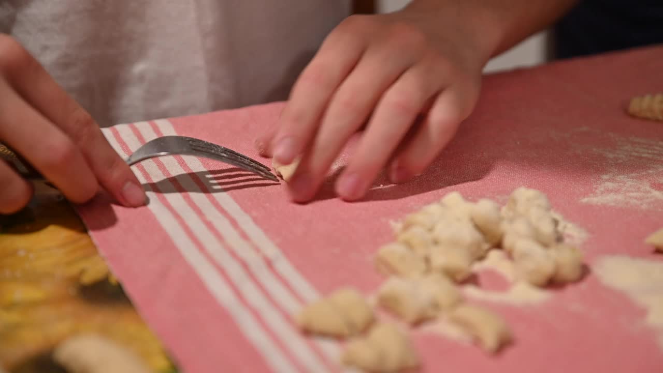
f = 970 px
**Question:** I'm trying to tell which is farther from the camera, the dough piece at [418, 297] or the silver fork at [198, 151].
**Answer:** silver fork

**Question:** In three-dimensional space, how far apart are the blurred dough piece at [382, 350] and the silver fork at [198, 151]? [centimetres] Digits only.
**Answer:** 17.4

**Question:** Give me the depth of the small dough ball at [97, 356]. [centimetres] Digits only.
**Answer:** 36.4

**Question:** what is distance between the dough piece at [418, 297] and the small dough ball at [97, 356]
[centimetres] Digits only.
**Answer:** 12.9

**Question:** Between pixel [617, 98] and pixel [55, 309], how far is it? [centimetres] Digits only.
**Answer:** 42.7

